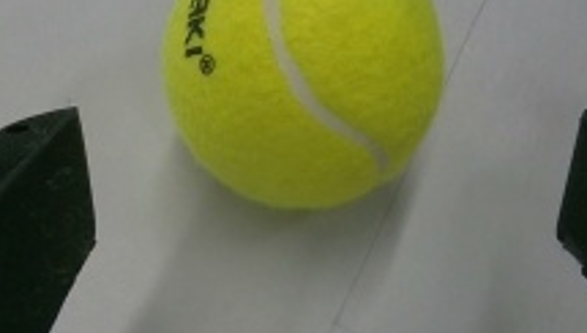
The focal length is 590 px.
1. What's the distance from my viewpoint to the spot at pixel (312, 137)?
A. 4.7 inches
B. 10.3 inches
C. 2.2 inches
A.
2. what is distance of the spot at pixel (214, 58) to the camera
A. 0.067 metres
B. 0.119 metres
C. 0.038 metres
B.
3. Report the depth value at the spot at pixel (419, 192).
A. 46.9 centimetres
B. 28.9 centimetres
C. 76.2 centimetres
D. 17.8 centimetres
D.
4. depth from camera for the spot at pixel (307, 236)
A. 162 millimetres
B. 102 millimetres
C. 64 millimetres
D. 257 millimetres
A.
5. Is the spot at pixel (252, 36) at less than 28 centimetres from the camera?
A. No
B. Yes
B.
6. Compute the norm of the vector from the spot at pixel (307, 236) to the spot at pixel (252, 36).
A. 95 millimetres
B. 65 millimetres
B.
